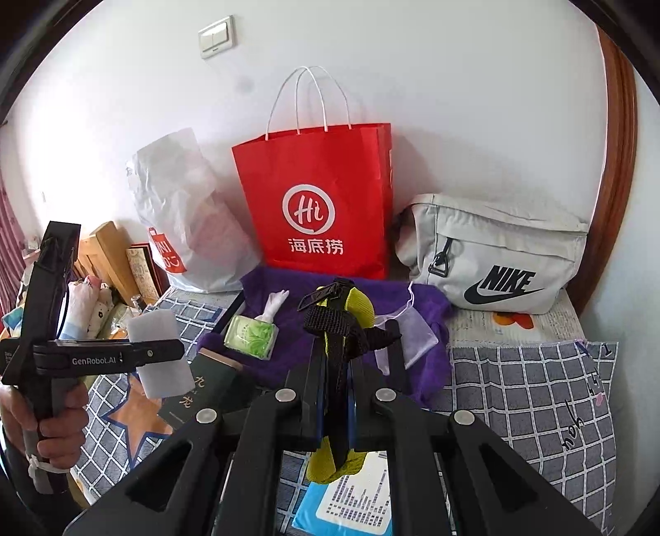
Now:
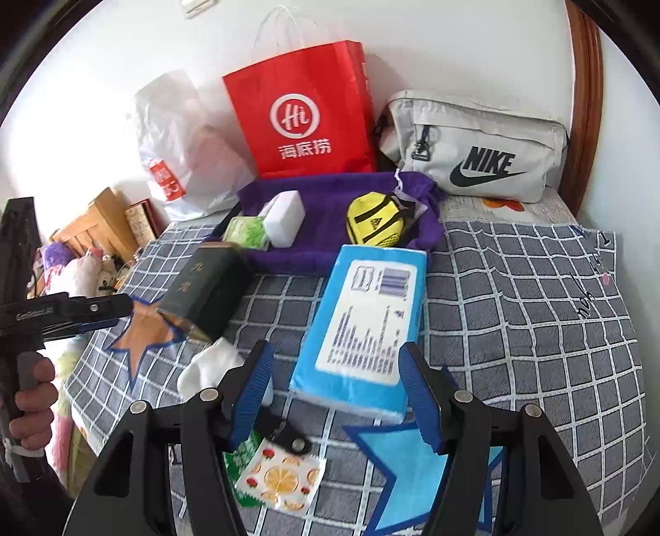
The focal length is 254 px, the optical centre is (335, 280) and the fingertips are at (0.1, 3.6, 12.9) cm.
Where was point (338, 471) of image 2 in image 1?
out of view
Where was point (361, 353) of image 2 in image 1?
[356, 509]
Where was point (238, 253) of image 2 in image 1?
[240, 372]
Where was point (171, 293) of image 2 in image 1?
[172, 403]
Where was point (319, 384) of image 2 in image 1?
[318, 528]
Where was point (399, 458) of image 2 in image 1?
out of view
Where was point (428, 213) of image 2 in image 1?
[437, 347]
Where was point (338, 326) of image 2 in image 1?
[337, 484]
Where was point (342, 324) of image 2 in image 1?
[341, 483]
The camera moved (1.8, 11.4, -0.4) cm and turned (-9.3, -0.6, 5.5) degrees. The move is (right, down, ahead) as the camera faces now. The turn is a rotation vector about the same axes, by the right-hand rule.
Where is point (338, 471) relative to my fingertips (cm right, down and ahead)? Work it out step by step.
In image 1: out of view, so can't triangulate
Depth ≈ 17.2 cm
Right of the camera ≈ 0.3 cm
Down from the camera ≈ 16.3 cm
From the fingertips = (right, down, depth) - fingertips = (0.3, 16.3, 17.2) - (0.1, 3.6, 12.9) = (0.2, 12.7, 4.3) cm
Would closing now pinch that exact spot? no
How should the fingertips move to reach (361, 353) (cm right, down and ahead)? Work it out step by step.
In image 1: (356, 509)
Lens distortion: too large to triangulate
Depth ≈ 18.7 cm
Right of the camera ≈ 2.0 cm
Down from the camera ≈ 5.5 cm
From the fingertips = (right, down, depth) - fingertips = (2.0, 5.5, 18.7) - (0.1, 3.6, 12.9) = (1.9, 1.9, 5.8) cm
Would closing now pinch that exact spot? no
